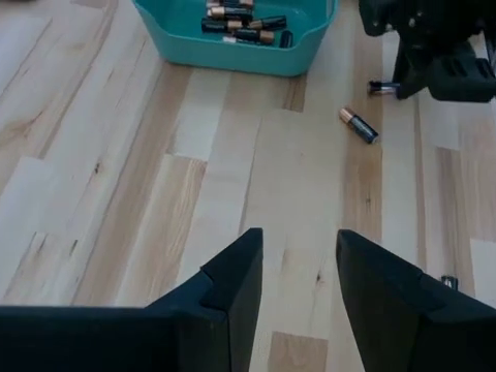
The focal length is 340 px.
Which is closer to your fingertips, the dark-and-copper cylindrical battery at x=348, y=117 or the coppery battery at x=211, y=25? The dark-and-copper cylindrical battery
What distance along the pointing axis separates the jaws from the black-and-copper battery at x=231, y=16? 36.3 cm
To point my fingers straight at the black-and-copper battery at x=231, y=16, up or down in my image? Up
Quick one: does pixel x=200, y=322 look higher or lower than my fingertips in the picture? Lower
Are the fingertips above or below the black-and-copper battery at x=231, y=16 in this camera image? Below
